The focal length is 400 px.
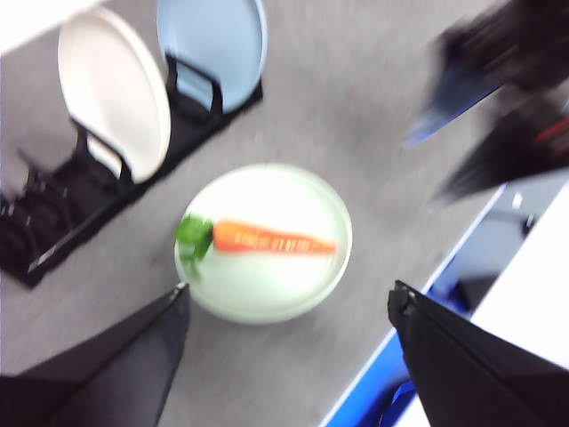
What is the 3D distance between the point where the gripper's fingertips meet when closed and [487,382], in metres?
0.065

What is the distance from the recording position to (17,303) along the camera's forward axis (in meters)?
0.457

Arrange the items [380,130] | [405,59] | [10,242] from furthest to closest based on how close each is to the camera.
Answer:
[405,59], [380,130], [10,242]

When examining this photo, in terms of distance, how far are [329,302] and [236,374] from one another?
123mm

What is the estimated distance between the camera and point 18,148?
58.8 centimetres

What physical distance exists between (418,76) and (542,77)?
43.5cm

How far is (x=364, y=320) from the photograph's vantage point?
433mm

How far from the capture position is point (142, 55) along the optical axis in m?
0.416

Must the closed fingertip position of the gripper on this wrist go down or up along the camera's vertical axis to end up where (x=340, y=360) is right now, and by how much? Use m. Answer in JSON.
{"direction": "down", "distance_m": 0.123}

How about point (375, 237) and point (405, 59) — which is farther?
point (405, 59)

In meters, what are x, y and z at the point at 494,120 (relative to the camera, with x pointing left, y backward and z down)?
(-0.118, -0.235, -0.054)

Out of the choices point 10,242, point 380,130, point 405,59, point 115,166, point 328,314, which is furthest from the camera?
point 405,59

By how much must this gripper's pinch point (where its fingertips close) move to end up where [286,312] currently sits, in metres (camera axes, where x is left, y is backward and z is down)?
(0.004, -0.295, 0.078)

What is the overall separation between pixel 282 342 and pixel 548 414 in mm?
376

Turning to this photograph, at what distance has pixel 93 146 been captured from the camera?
1.783ft

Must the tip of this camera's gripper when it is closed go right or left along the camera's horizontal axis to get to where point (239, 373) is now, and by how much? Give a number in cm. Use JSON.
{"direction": "left", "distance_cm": 5.2}

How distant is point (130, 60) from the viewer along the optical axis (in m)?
0.459

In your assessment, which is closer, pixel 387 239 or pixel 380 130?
pixel 387 239

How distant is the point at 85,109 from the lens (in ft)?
1.743

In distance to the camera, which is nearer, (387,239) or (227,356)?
(227,356)

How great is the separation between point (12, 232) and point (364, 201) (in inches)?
16.67

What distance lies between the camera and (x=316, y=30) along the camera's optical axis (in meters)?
0.705

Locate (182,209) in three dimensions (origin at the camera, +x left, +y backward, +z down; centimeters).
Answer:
(13.9, -51.8, -0.6)

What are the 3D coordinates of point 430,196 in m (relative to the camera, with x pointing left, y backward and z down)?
(-0.178, -0.516, -0.023)

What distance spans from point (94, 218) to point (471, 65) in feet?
1.425

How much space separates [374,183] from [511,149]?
30.0 centimetres

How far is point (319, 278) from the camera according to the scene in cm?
45.6
